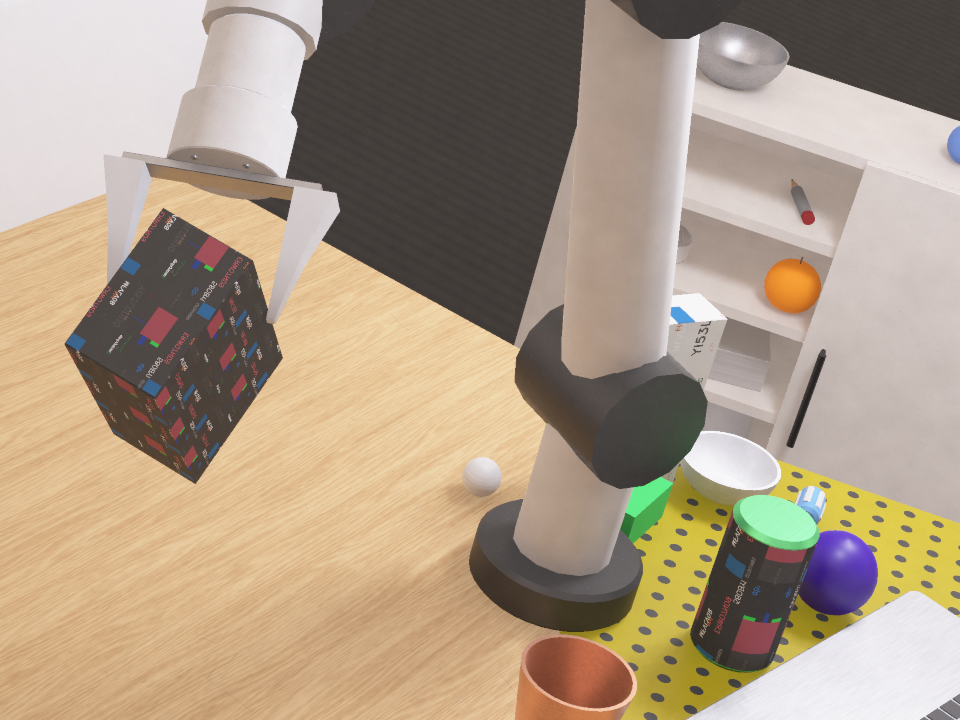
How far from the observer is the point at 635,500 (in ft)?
6.24

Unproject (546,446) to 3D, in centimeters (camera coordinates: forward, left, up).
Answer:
(176.2, -4.9, -6.4)

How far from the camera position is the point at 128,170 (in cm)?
152.5

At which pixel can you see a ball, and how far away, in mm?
[839, 574], 1849 mm

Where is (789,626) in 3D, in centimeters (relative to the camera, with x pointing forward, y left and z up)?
(186.3, -24.0, -20.7)

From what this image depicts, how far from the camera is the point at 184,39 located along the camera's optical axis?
219.9 cm

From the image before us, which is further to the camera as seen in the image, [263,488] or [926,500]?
[926,500]

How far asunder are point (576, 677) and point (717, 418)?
183.3 centimetres

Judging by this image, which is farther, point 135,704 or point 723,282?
point 723,282

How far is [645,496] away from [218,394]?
51.5 cm

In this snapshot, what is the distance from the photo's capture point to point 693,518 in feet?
6.45

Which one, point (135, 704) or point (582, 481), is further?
point (582, 481)

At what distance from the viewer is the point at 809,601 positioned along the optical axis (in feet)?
6.13

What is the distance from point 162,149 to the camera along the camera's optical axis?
2.25m

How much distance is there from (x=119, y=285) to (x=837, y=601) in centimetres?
69.5

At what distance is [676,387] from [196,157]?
39.8 centimetres

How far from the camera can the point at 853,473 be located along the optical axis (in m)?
3.33

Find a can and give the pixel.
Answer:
[754,583]

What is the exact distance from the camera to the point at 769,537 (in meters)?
1.74
